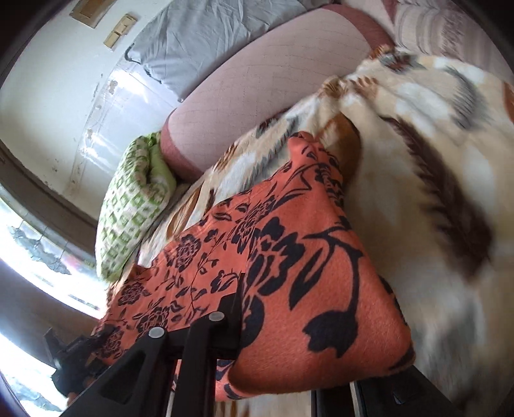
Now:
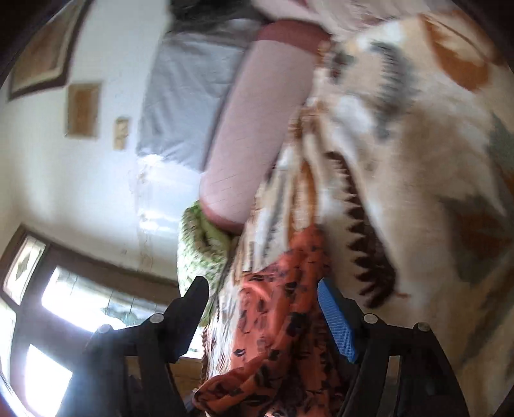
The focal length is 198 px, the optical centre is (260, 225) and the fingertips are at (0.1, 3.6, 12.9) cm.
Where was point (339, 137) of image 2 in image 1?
[404, 108]
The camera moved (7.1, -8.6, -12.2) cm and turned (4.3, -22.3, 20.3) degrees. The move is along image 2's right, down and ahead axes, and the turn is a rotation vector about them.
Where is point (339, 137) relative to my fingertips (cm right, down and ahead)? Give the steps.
Same point in image 1: (404, 108)
Lens distortion: too large to triangulate
Estimated depth: about 22.0 cm
Right of the camera: about 10.0 cm
Down from the camera: about -11.3 cm
From the fingertips = (right, down, depth) - fingertips = (10.0, -11.3, 22.0) - (0.1, 3.6, 12.9) = (9.9, -14.9, 9.1) cm
Between the fingers? no
